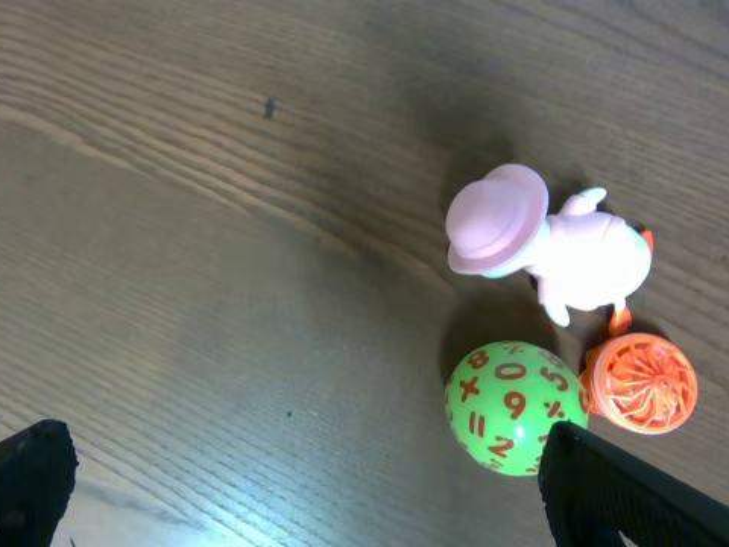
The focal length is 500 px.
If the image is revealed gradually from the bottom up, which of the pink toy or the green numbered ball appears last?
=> the pink toy
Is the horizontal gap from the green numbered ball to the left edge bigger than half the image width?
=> yes
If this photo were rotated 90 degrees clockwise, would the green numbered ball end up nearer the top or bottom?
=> bottom
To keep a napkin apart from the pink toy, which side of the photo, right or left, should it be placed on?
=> left
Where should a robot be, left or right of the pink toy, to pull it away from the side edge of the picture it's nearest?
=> left
